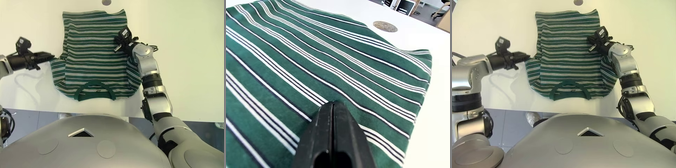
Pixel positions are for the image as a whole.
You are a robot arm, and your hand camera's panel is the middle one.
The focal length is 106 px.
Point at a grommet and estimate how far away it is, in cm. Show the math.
Location: (385, 26)
Edges: (373, 22), (397, 30)
Apparent size = sqrt((397 - 373)**2 + (30 - 22)**2) = 25 px
Real size ~ 6.3 cm
Distance from the camera = focal length * real size / apparent size = 106 * 6.3 / 25 = 26.7 cm
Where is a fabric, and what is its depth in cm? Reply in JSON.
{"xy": [278, 69], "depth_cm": 11.9}
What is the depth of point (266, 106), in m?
0.10
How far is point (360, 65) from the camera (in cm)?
13.6
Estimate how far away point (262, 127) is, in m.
0.09
